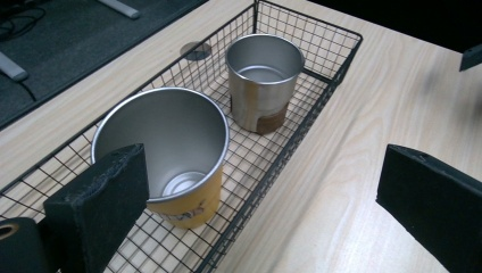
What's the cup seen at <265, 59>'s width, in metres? 0.066
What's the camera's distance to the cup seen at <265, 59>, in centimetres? 28.4
